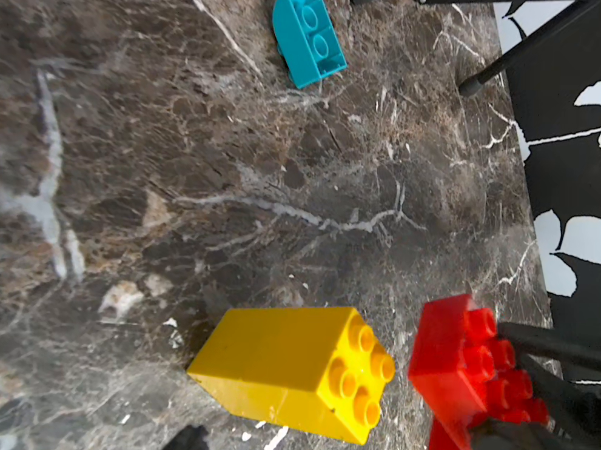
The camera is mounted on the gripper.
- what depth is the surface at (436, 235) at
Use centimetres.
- 36.3 centimetres
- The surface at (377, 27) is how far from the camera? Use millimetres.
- 333 millimetres
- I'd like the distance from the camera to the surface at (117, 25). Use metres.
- 0.181 metres
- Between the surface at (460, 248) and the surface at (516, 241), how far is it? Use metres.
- 0.189 metres
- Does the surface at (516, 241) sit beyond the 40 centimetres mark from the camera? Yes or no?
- Yes
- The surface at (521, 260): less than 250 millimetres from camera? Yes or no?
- No
